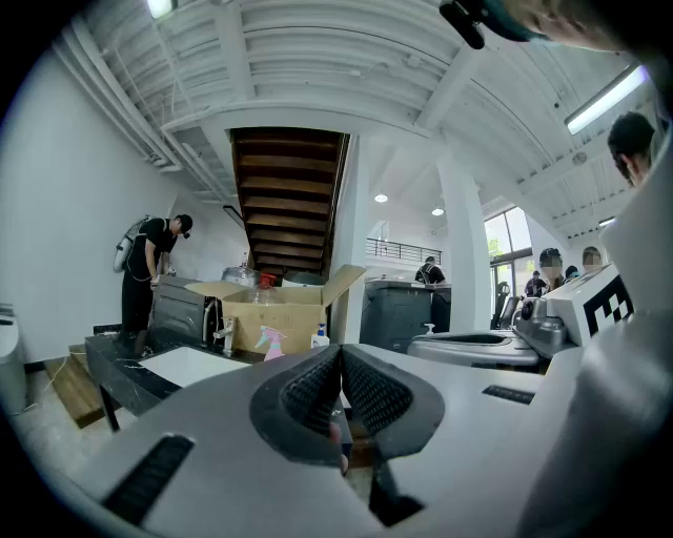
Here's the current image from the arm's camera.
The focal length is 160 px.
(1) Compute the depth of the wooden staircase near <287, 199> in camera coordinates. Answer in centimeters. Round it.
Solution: 201
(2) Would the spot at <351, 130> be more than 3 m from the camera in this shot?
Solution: no
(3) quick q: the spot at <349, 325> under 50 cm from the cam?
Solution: no
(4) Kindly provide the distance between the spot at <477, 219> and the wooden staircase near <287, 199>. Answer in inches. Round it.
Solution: 85
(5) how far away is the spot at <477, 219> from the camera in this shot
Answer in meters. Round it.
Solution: 1.03
